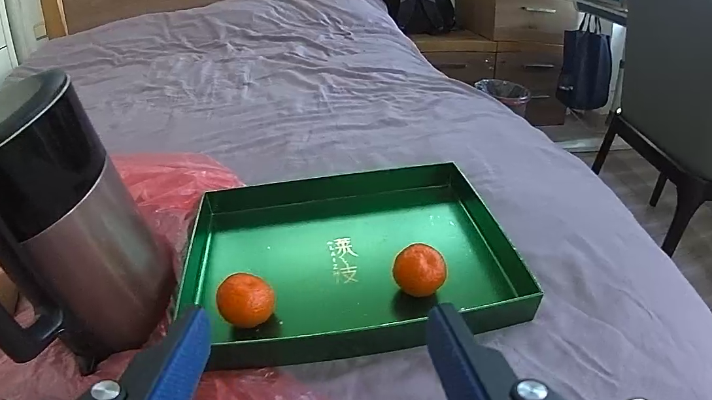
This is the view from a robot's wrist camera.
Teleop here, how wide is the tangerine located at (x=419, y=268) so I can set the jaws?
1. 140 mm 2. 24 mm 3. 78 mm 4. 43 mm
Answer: 4
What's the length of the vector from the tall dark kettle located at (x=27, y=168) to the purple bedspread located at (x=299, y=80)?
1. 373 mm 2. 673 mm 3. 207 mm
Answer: 2
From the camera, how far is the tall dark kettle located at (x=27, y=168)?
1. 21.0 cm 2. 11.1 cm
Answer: 1
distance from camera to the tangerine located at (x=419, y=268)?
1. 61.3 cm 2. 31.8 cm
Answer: 2
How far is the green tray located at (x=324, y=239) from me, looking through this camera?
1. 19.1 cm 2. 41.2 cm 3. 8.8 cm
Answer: 2
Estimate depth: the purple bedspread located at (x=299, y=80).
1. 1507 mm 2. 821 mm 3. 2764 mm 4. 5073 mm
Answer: 2
